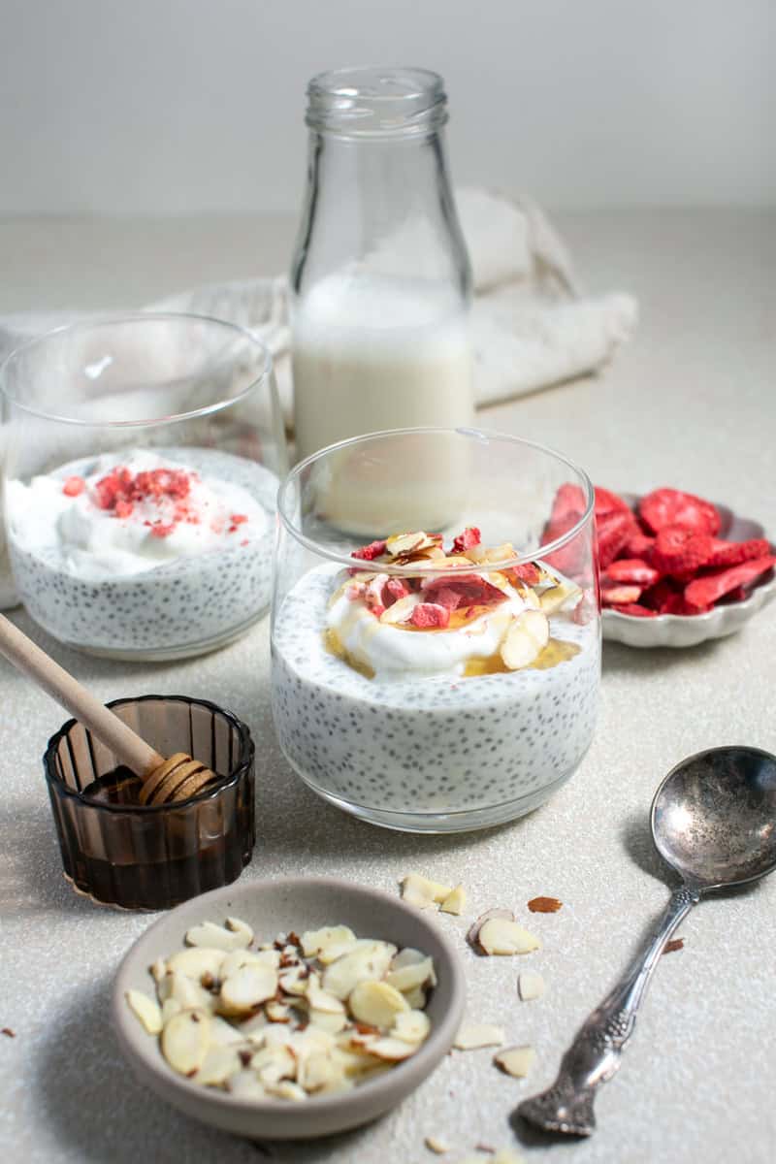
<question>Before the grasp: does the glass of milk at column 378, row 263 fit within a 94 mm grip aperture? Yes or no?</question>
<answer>yes</answer>
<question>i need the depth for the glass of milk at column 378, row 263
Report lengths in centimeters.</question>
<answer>The glass of milk at column 378, row 263 sits about 71.4 cm away.</answer>
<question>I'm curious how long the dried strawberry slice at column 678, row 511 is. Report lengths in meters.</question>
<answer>Looks like 0.027 m.</answer>
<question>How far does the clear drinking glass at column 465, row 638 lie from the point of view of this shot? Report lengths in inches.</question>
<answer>About 21.6 in.</answer>
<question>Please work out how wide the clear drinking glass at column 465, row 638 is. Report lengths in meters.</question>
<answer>Something like 0.087 m.</answer>
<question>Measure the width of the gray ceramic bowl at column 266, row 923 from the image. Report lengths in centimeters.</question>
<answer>Looks like 8.4 cm.</answer>
